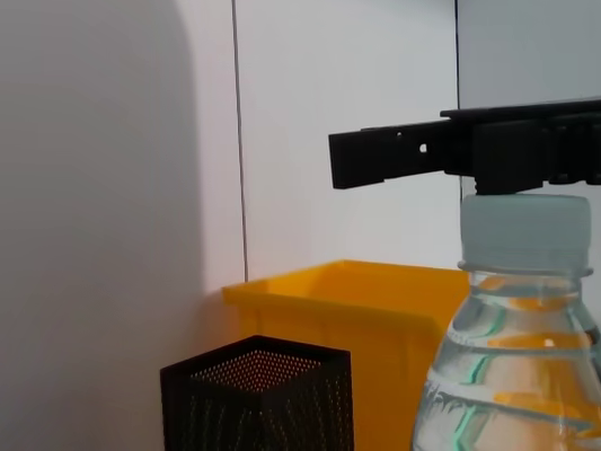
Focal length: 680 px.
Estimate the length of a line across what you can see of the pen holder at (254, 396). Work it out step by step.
Physical size ≈ 9.7 cm
Edge pixels: (161, 393), (351, 393)
Size in the image = 351 - 161 = 190 px
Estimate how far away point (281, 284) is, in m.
0.538
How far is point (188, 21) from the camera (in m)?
0.498
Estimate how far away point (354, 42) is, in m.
0.670
